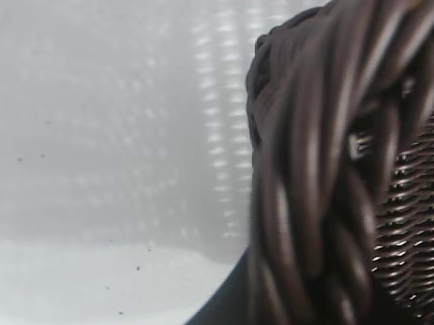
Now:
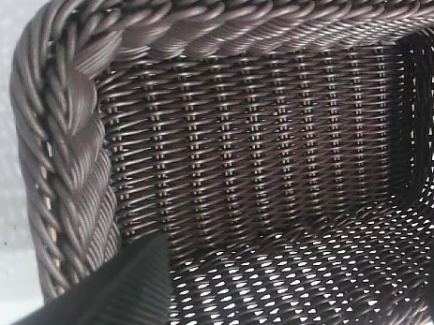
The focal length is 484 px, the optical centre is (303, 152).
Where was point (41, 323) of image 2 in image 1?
on the gripper
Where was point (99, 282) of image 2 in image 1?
on the gripper
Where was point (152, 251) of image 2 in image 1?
on the gripper
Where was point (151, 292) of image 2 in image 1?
on the gripper
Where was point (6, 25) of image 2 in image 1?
out of view
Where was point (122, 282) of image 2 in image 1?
on the gripper
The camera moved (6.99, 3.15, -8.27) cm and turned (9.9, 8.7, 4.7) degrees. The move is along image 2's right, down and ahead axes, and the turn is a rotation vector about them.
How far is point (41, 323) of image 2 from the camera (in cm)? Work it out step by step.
Same point in image 1: it moves with the camera, so can't triangulate
Estimated depth ~ 7.6 cm
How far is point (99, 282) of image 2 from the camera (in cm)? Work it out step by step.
Same point in image 1: it moves with the camera, so can't triangulate
Estimated depth ~ 8.9 cm
